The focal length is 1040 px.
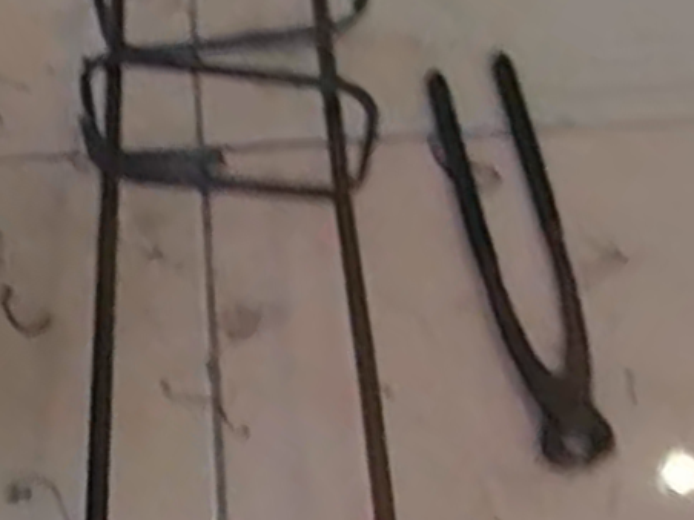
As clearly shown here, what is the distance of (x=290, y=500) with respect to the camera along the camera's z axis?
47.3 cm

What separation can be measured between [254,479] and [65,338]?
0.112 m

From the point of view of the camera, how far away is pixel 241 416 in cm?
49.3

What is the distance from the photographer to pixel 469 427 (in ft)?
1.602

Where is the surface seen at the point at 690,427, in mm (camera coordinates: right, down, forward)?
(156, 76, 499)

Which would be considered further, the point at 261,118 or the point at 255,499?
the point at 261,118

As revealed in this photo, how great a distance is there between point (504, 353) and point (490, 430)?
36mm

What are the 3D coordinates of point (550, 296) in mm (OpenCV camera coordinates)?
(95, 17, 507)

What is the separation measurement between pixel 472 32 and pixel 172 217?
0.629 ft

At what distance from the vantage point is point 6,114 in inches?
21.21

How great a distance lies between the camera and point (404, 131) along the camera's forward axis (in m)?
0.550

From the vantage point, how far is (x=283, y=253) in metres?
0.516

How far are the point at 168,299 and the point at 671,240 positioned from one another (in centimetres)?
25.7

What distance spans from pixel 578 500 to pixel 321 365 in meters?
0.129

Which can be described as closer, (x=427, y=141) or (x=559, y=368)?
(x=559, y=368)

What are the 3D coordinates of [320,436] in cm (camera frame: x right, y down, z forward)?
(-1.3, 8.1, 48.0)

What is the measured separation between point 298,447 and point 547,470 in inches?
4.46

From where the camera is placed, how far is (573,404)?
1.603ft

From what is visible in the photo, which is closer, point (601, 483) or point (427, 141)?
point (601, 483)

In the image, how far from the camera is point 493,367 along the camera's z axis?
497 millimetres

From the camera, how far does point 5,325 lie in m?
0.492
